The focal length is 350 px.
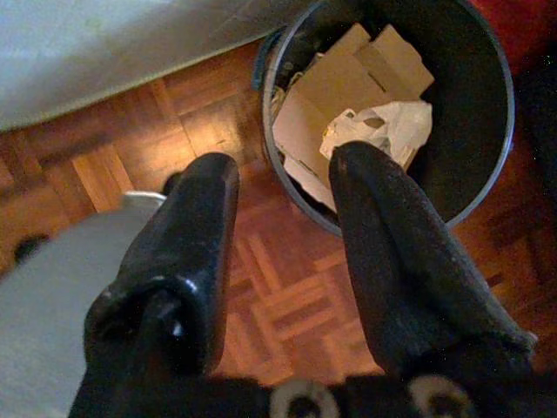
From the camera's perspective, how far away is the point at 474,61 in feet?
1.451

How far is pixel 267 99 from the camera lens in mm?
377

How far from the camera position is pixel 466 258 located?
0.062 meters

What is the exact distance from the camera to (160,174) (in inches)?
24.64

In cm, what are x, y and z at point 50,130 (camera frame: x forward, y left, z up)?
(58.4, 37.5, 12.9)

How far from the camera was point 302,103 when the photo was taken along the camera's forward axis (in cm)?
50.6

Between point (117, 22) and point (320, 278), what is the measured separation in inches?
21.34

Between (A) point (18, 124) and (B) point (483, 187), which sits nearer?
(B) point (483, 187)

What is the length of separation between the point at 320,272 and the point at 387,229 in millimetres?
657

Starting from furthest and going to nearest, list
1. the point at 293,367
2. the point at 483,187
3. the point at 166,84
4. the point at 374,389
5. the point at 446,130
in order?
the point at 293,367, the point at 166,84, the point at 446,130, the point at 483,187, the point at 374,389

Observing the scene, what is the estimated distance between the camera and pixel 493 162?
1.351 feet

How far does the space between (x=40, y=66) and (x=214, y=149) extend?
0.280 meters

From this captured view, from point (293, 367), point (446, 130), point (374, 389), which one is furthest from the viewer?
point (293, 367)

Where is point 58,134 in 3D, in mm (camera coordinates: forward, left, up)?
(587, 364, 122)

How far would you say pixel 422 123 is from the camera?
505mm

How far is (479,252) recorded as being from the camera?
0.773 meters

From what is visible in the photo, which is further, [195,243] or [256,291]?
[256,291]

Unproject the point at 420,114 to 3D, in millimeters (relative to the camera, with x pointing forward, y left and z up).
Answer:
(503, -209, 134)

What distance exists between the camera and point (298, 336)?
72.0 centimetres

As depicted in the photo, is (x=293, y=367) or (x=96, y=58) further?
(x=293, y=367)

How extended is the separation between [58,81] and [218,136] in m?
0.251

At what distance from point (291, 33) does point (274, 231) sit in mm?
389

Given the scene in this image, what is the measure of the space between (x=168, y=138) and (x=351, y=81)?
324 mm
